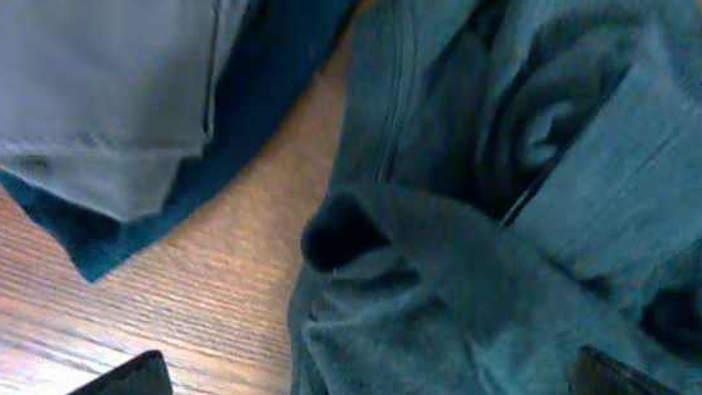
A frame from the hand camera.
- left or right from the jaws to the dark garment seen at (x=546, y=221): Right.
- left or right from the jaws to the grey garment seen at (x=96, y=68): Left.
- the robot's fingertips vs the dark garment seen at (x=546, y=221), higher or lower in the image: Lower.
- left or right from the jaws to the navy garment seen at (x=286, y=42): Left.
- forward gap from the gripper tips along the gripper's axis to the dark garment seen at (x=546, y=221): 4.5 cm.
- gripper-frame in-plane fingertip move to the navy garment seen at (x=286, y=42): 3.2 cm to the left, 6.5 cm up.
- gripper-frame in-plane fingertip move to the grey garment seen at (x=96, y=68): 5.8 cm to the left, 6.4 cm up.
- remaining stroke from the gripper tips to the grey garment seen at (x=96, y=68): 2.2 cm.
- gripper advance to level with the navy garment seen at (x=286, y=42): 9.9 cm.
